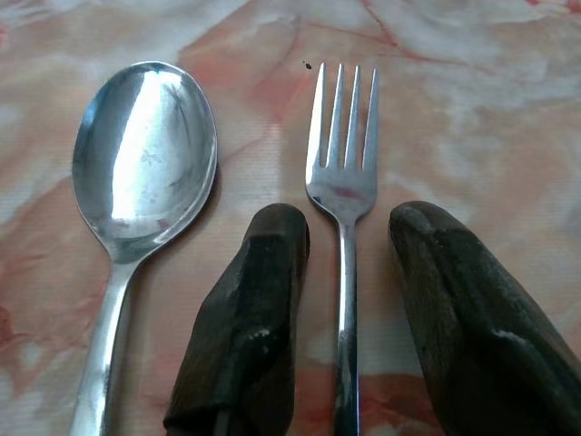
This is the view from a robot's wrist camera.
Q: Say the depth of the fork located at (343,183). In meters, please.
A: 0.117m
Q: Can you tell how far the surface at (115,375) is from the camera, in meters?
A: 0.085m
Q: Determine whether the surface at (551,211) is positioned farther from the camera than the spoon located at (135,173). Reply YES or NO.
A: YES
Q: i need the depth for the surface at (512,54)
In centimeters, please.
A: 16.0cm
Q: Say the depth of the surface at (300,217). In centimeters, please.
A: 10.2cm
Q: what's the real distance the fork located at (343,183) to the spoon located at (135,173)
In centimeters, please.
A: 6.2cm
